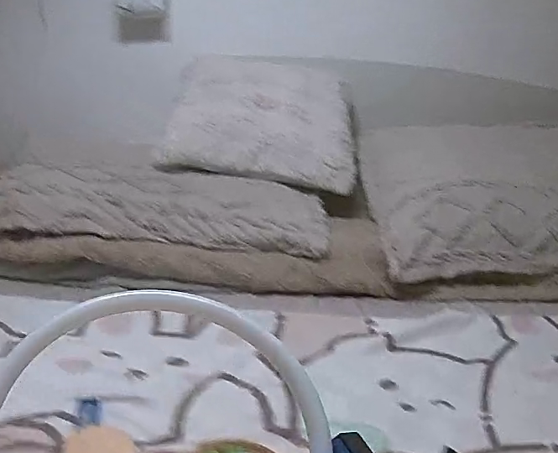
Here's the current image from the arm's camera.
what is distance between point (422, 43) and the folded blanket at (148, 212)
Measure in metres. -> That's roughly 0.807 m.
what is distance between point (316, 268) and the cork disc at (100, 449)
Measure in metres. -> That's roughly 0.514 m.
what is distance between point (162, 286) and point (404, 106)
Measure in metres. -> That's roughly 0.756 m.
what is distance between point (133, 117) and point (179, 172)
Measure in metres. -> That's roughly 0.347 m.
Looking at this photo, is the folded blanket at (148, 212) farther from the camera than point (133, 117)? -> No.
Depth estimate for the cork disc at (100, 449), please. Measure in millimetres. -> About 407 mm.
